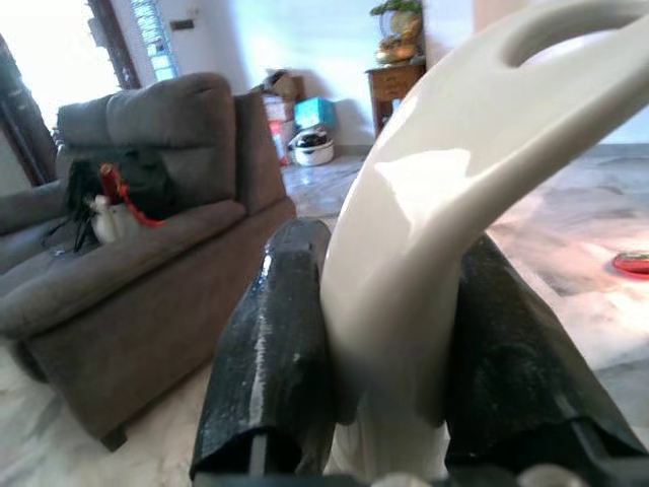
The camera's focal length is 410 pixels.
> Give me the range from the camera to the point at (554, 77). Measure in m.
0.076 m
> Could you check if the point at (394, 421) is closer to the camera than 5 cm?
nope
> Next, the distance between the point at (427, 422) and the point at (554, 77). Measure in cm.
6.7 cm
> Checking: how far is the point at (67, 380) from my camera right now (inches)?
37.6 in
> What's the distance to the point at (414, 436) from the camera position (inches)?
2.8 in
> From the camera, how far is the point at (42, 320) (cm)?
89.0 cm
